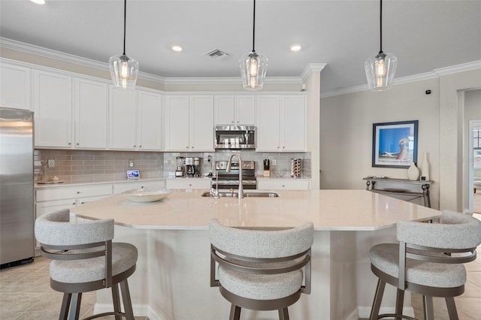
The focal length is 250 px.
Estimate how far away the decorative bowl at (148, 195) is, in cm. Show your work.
Edge pixels: (122, 193), (169, 193)
Physical span ≈ 38.0 cm
Span in pixels = 169 - 122 = 47 px
Distance = focal length × physical span / span in pixels = 250 × 38.0 / 47 = 202.1 cm
